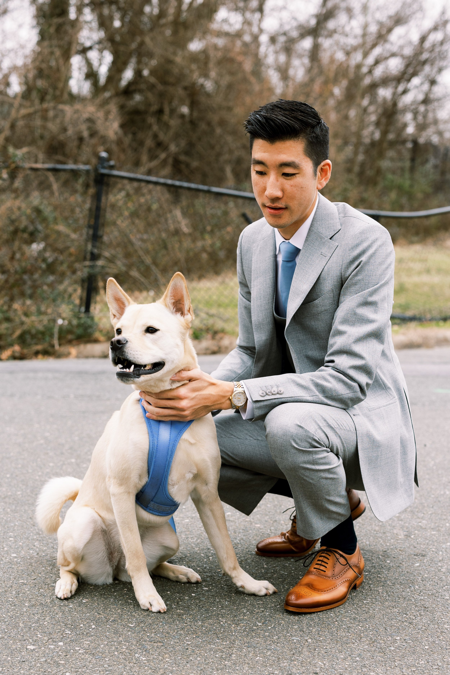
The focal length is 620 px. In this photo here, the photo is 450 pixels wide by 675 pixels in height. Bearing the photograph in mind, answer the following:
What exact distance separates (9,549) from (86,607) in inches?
23.7

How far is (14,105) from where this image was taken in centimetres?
871

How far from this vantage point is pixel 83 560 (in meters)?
2.34

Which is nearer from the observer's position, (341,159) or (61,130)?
(61,130)

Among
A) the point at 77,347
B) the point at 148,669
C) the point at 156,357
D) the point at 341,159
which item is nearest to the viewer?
the point at 148,669

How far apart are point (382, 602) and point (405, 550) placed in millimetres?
499

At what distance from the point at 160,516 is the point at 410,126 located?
18.3m

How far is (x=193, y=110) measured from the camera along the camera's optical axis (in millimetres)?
11555

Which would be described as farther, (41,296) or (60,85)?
(60,85)

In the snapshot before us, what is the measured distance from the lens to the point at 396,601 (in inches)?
91.3

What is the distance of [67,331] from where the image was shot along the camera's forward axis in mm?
6863

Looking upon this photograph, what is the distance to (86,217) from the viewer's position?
7.19 m

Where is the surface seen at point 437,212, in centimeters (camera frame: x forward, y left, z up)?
(871, -300, 177)

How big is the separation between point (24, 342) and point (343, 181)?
930 cm

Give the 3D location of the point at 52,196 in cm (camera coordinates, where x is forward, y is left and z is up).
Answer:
(716, 200, 164)

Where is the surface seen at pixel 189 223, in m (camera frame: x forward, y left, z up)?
(7.71, 0.44, 1.43)

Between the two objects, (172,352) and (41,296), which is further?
(41,296)

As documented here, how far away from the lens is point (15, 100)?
879 centimetres

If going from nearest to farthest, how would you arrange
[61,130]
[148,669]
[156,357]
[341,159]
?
[148,669]
[156,357]
[61,130]
[341,159]

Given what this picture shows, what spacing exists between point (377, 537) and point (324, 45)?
14.2 m

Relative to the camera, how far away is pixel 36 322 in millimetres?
6707

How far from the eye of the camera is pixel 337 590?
2.29 meters

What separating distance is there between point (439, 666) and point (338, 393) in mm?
928
